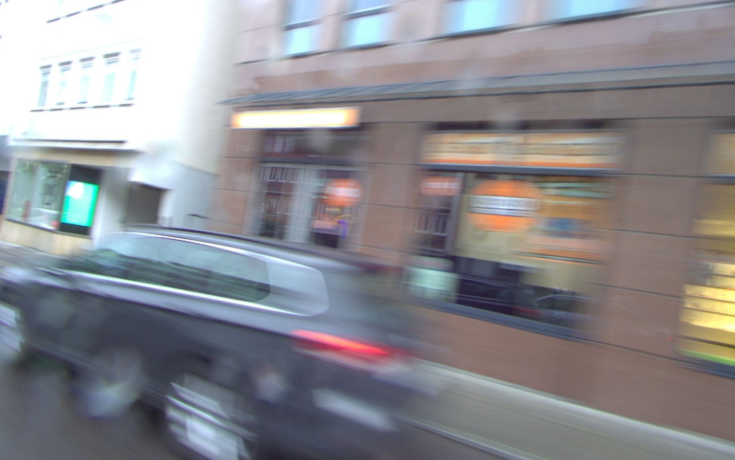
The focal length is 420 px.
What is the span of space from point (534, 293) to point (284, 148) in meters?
6.48

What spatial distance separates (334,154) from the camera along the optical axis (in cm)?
1007

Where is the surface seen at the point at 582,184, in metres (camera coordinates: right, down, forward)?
(2.79, -0.57, 5.54)

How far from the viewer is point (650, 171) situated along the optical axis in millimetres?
5045

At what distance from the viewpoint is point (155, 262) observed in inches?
130

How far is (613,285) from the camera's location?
509 cm

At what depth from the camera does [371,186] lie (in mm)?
6951

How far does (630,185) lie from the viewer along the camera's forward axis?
5.12m

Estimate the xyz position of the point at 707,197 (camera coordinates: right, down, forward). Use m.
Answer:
(3.77, -0.34, 4.74)

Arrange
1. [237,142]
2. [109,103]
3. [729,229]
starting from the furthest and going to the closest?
[109,103] → [729,229] → [237,142]

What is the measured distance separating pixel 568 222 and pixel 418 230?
6.93 ft

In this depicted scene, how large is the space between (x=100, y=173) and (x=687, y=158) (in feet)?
45.4

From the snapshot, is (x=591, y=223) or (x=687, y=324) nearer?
(x=687, y=324)

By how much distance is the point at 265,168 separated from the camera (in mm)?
8475

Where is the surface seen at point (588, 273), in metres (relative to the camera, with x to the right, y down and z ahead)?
(3.38, 0.64, 6.47)

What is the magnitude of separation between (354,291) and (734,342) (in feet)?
44.9

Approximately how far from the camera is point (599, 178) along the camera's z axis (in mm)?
5398

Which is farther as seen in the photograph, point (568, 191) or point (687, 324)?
point (568, 191)

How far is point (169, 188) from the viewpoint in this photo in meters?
11.1

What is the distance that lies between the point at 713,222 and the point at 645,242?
2.23ft

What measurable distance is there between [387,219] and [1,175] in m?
16.3

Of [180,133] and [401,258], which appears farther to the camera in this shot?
[180,133]

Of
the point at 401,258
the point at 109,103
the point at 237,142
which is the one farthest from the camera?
the point at 109,103
